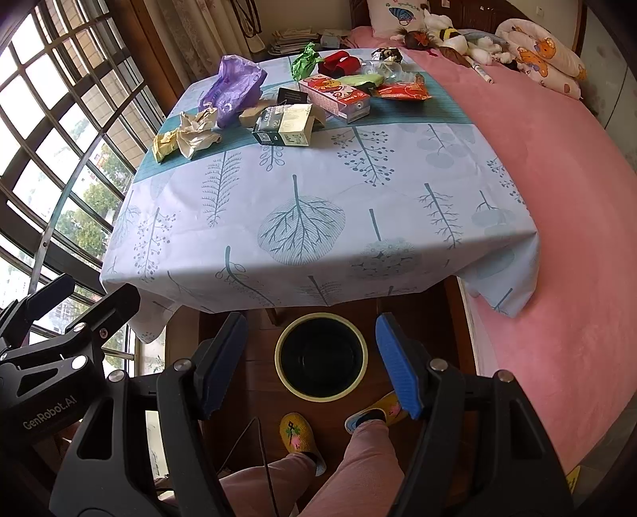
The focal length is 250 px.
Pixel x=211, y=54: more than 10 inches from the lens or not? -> yes
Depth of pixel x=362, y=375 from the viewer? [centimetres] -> 54.9 centimetres
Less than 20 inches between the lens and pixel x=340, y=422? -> no
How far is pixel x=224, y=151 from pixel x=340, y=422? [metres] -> 0.869 metres
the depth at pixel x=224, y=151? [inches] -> 14.3 inches
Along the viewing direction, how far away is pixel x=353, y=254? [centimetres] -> 25.1 centimetres
